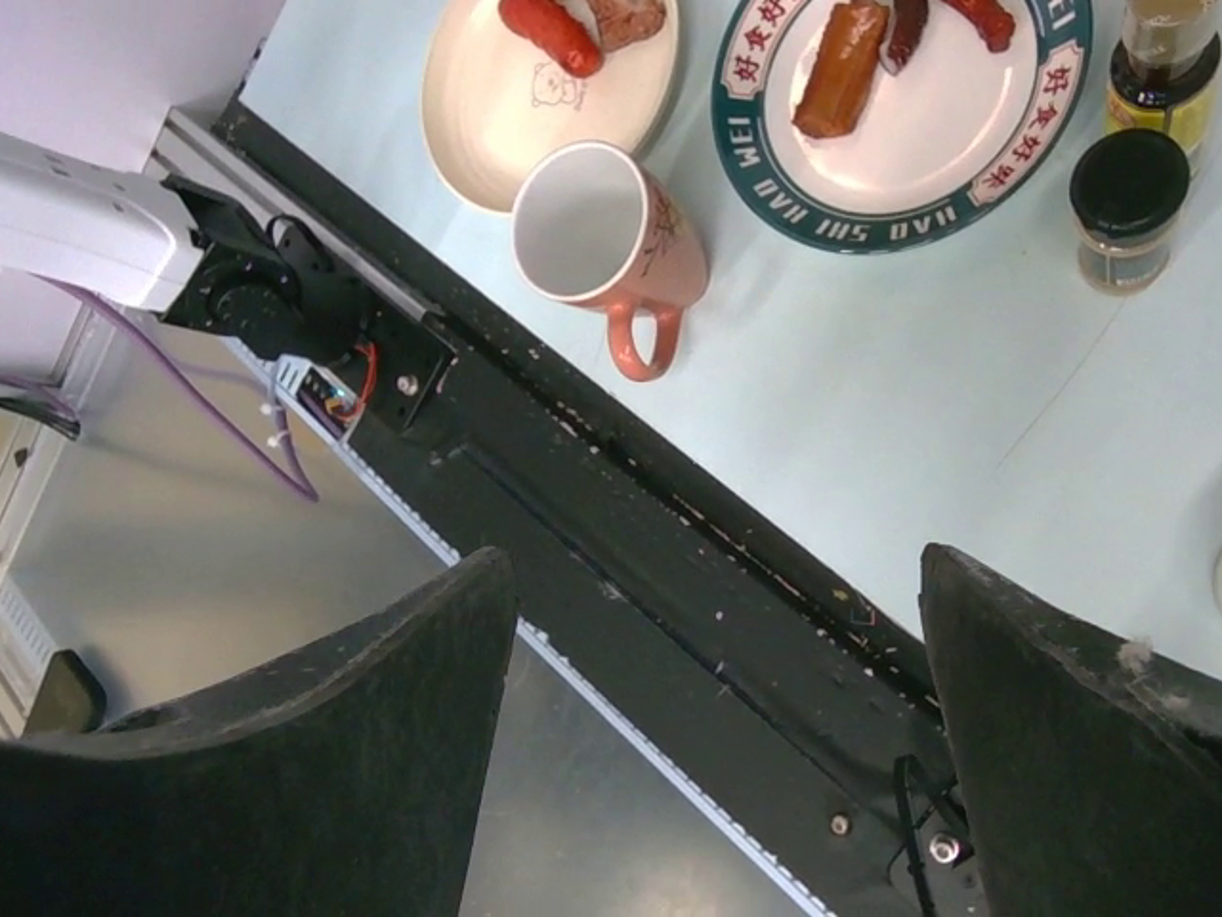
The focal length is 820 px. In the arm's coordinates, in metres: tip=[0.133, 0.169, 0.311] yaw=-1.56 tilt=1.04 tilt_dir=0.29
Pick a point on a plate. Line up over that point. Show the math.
Plate: at (896, 193)
Where the gripper would land: (966, 544)
Offset right in the picture ≈ -0.030 m
Offset up in the picture ≈ 0.187 m
Picture right, in the arm's axes = (cos(yaw), sin(yaw)) = (cos(-1.56), sin(-1.56)) = (0.011, -1.000)
Picture up, in the arm's axes = (-sin(yaw), cos(yaw)) = (1.000, 0.011)
Move = offset right * picture right + offset up * picture up = -0.030 * (0.011, -1.000) + 0.187 * (1.000, 0.011) = (0.187, 0.032) m
Goal = tip + move = (0.133, 0.169) + (0.187, 0.032) = (0.320, 0.201) m
Length of the move = sqrt(0.187^2 + 0.032^2) = 0.190 m
Lined up before the move (within 0.02 m)? 0.190 >= 0.02, so no
